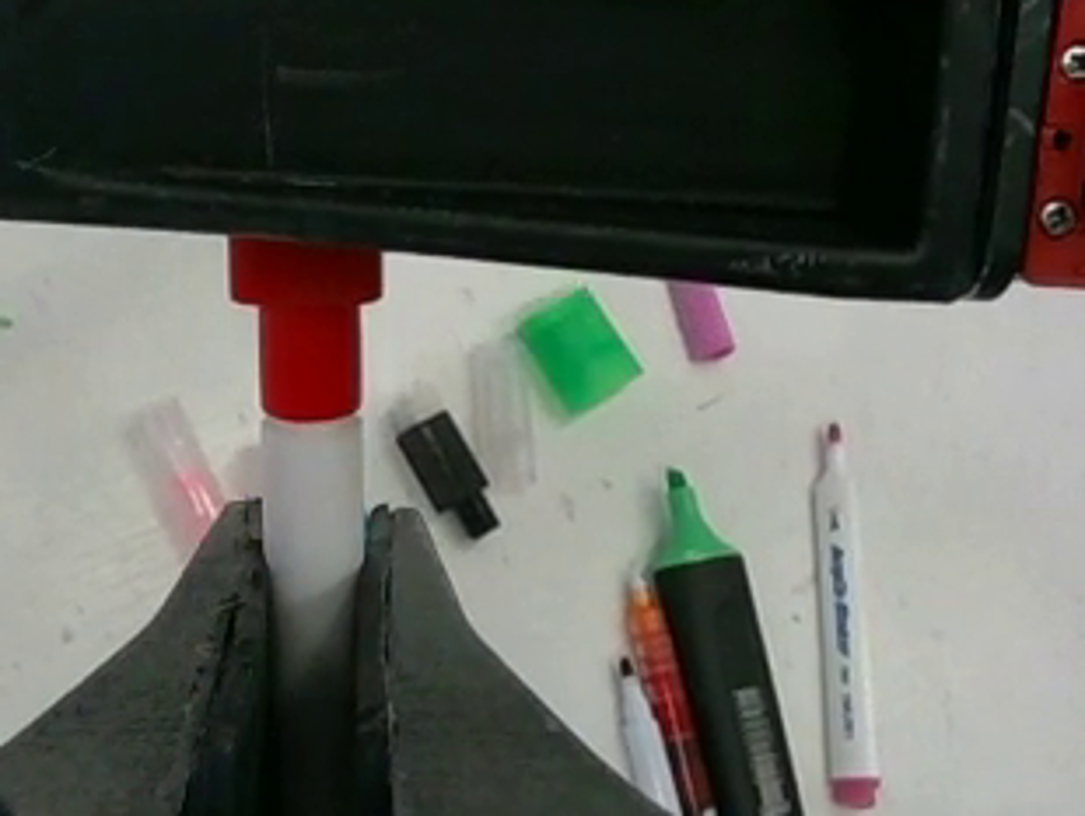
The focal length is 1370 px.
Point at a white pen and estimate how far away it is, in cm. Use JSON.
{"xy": [852, 768], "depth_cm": 37.0}
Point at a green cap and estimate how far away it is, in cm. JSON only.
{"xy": [572, 341], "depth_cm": 38.5}
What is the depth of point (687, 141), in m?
0.102
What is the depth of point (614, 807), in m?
0.076
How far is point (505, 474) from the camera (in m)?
0.370
